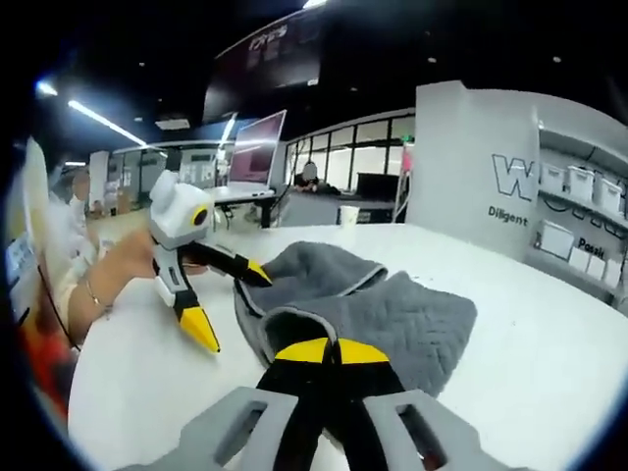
Question: Measured from the camera, is the towel seen at (x=402, y=315) farther than the spot at (x=304, y=212)? Reply YES or NO.
Answer: NO

Question: I'd like to know which is nearer the camera: the spot at (x=203, y=333) or the screen seen at (x=253, y=147).
Answer: spot at (x=203, y=333)

Question: From where this photo was taken, how far away is the spot at (x=193, y=334) in meters? Just the number.
Answer: 0.158

Question: what depth is the spot at (x=431, y=278) at
I need it in meters. Just the number.
Answer: 0.409

Question: Can you tell me whether the spot at (x=246, y=161) or the spot at (x=424, y=102) is closer to the camera?
Answer: spot at (x=246, y=161)

Question: Does the spot at (x=436, y=345) lie beyond 0.1 m of the camera? Reply YES or NO.
Answer: YES

